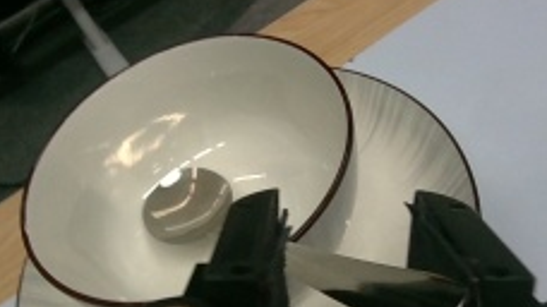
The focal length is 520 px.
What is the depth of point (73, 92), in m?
1.503
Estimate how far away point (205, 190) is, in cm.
21.4
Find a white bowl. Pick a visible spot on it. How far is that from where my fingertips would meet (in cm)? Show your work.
Where the fingertips would meet: at (344, 227), depth ~ 11.2 cm
White bowl: at (229, 106), depth ~ 21.0 cm
Forward = object depth - fingertip depth = 21.0 - 11.2 = 9.8 cm
Right of the fingertips ~ -3.8 cm
Down from the fingertips ~ -4.7 cm
Total distance = sqrt(forward**2 + right**2 + down**2) = sqrt(9.8**2 + (-3.8)**2 + (-4.7)**2) = 11.5 cm
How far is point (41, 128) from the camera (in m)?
1.443
